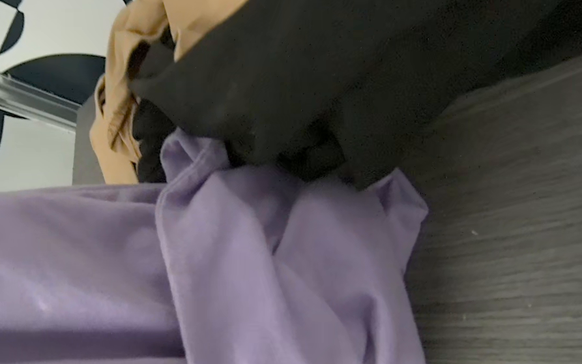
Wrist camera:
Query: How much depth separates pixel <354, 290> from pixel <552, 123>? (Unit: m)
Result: 0.033m.
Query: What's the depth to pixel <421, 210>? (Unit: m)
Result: 0.228m.
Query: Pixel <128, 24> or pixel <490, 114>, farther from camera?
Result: Pixel <128, 24>.
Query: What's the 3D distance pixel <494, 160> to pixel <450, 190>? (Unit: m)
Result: 0.022m.
